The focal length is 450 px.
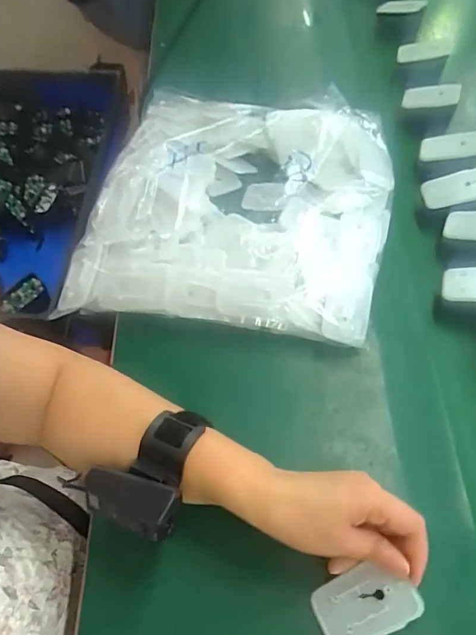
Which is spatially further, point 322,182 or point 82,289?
point 322,182

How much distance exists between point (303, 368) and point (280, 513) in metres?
0.164

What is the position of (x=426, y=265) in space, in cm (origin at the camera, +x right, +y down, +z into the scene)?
(20.1, -5.0, 49.4)

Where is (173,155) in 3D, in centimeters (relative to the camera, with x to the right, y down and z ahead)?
(-6.1, -15.0, 47.8)

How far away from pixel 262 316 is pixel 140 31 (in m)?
0.950

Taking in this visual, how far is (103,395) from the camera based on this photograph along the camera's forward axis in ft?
1.079

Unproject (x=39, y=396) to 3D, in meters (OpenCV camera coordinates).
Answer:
(-0.144, 0.059, 0.327)

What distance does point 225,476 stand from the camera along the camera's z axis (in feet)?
0.925

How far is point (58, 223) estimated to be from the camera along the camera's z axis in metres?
0.735

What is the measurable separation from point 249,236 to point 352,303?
0.121 metres

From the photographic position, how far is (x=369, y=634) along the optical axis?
0.860 feet

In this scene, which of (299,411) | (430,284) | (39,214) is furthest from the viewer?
(39,214)

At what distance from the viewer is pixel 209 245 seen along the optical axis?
0.456 meters

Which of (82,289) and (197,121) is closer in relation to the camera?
(82,289)

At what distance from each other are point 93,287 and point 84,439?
0.493 feet

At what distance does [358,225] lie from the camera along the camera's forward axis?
475 mm

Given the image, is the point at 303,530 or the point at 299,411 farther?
the point at 299,411

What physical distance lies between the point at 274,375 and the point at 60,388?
0.598 feet

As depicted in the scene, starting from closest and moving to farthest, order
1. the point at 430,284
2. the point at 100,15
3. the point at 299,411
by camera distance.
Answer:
the point at 299,411, the point at 430,284, the point at 100,15

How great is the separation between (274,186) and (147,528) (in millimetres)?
394

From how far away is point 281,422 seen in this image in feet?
1.250

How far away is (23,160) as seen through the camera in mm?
798

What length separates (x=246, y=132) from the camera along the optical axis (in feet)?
1.778
